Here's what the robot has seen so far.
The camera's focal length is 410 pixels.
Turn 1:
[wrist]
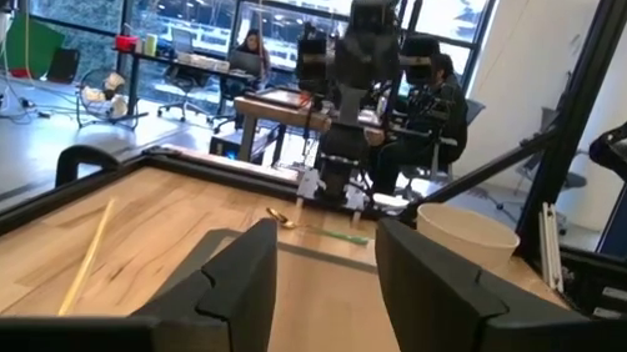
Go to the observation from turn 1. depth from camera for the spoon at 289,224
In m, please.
The spoon at 289,224 sits about 0.67 m away.
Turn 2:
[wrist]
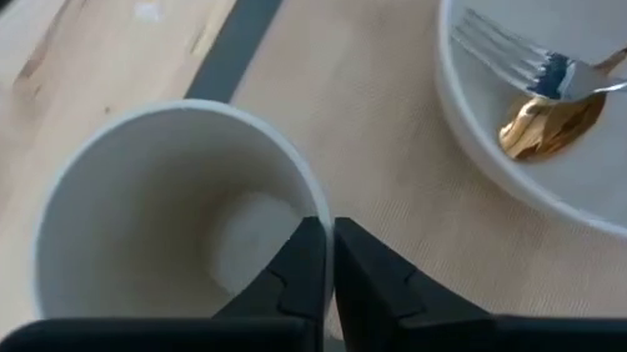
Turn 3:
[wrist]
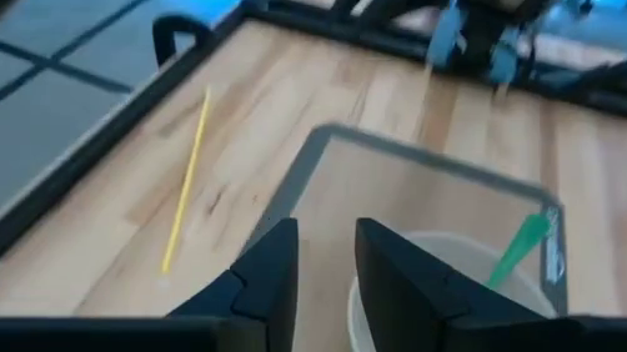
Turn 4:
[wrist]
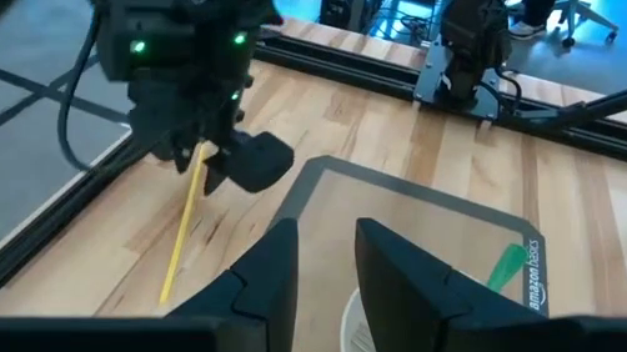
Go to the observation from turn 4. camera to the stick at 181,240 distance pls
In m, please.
I'd say 0.44 m.
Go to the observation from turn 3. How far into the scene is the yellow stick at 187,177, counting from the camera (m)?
Close to 0.45 m.
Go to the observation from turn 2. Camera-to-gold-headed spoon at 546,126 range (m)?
About 0.20 m.
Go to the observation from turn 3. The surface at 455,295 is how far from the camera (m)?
0.07 m, roughly.
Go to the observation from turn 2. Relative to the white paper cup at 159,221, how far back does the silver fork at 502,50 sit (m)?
Depth difference is 0.05 m.
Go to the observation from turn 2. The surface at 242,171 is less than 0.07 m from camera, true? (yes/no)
No
